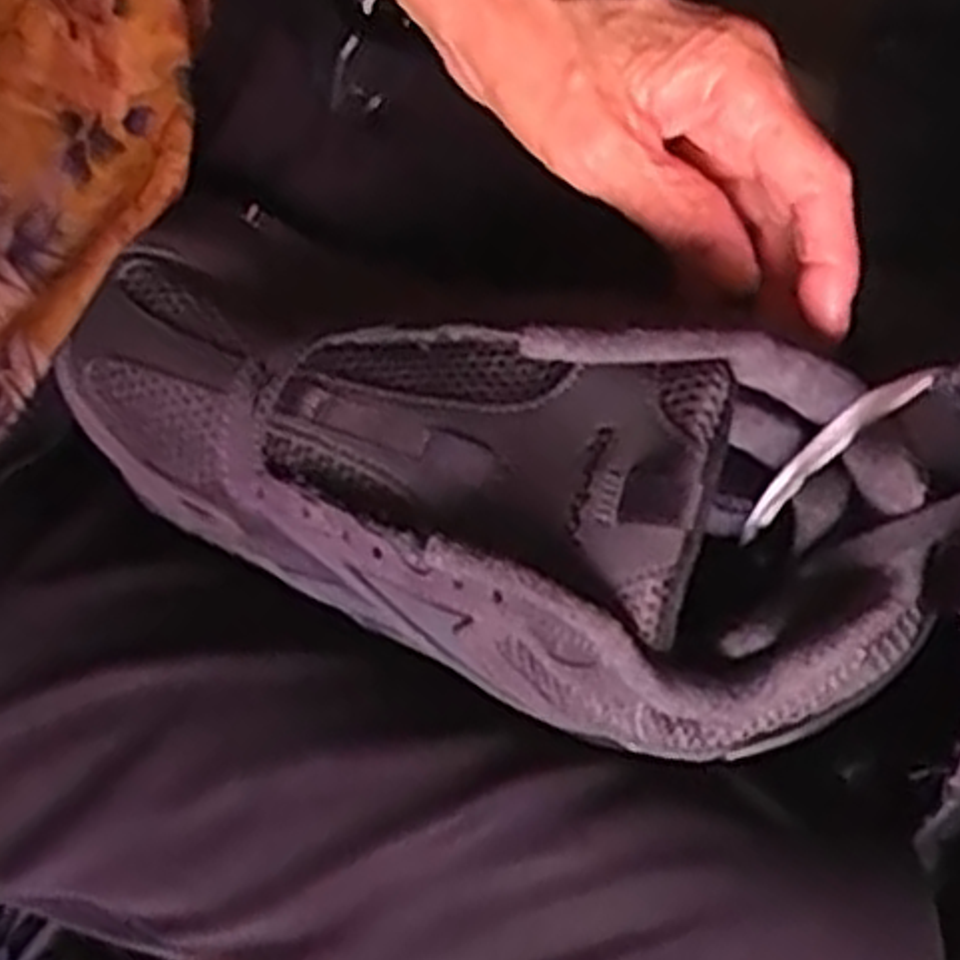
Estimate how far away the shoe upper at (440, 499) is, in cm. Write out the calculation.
Edges: (117, 268), (902, 666)
Actual size ≈ 23.1 cm
Size in pixels = √((902 − 117)² + (666 − 268)²) = 880 px
Focal length ≈ 1320 px
Distance = focal length × actual size / size in pixels = 1320 × 23.1 / 880 = 34.7 cm
